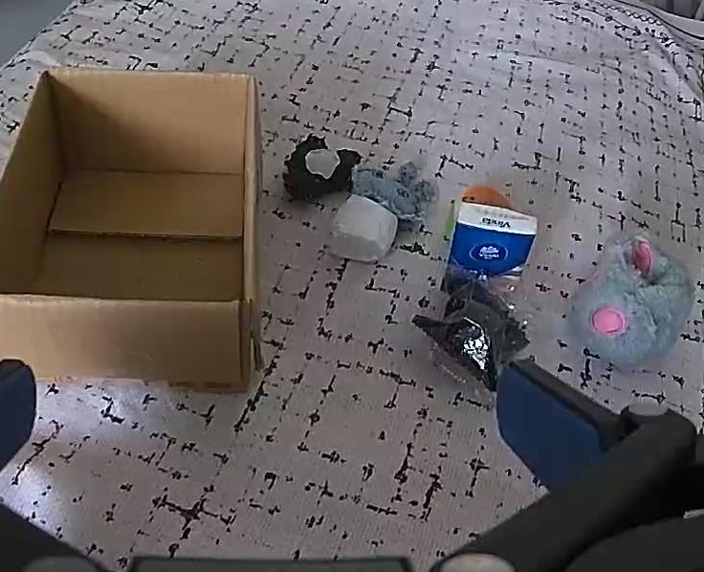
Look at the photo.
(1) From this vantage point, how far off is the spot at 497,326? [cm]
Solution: 42.6 centimeters
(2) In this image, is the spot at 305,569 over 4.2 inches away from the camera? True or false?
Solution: false
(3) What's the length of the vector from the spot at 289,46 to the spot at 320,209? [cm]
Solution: 22.2 centimeters
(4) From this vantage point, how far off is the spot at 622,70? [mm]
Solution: 712 millimeters
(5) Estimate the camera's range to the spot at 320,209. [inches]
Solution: 20.8 inches
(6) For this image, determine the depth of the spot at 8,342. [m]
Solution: 0.356 meters
